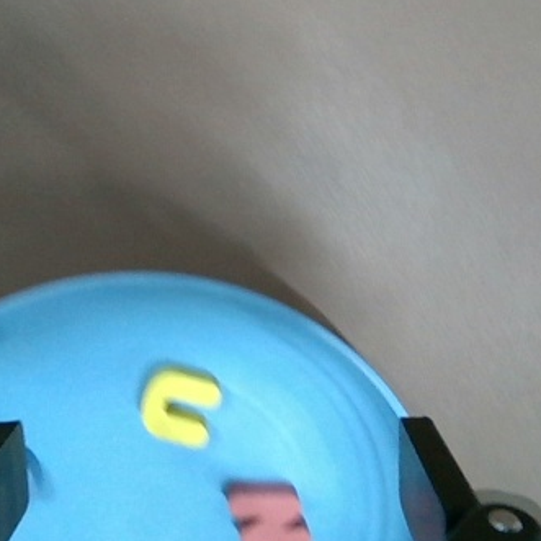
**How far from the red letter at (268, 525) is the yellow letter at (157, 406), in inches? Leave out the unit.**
2.4

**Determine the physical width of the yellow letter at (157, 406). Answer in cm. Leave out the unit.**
2.2

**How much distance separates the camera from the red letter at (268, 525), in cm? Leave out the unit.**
22.2

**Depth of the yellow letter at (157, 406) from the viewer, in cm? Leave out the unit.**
21.2

